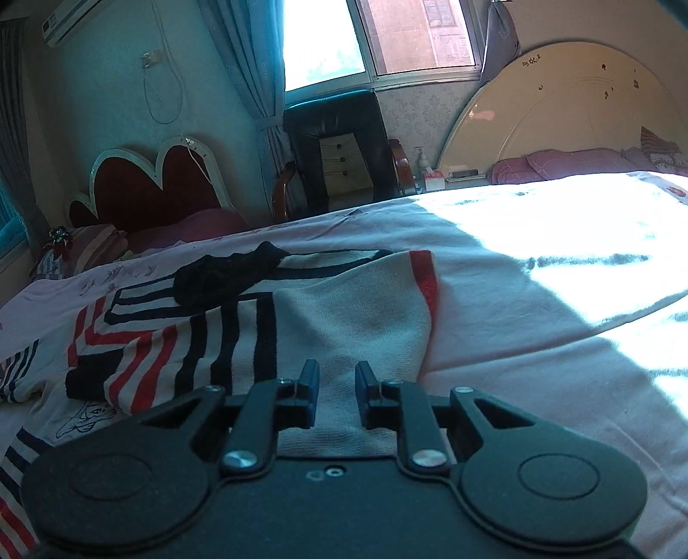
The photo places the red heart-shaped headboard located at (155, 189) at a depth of 1.66 meters.
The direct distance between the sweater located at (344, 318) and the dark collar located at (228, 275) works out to 0.18 meters.
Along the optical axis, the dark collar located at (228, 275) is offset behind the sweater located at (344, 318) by 0.12 meters.
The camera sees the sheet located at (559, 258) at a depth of 0.25 meters.
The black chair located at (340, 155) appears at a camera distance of 1.41 meters.
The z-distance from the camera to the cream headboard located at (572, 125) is 1.17 meters.
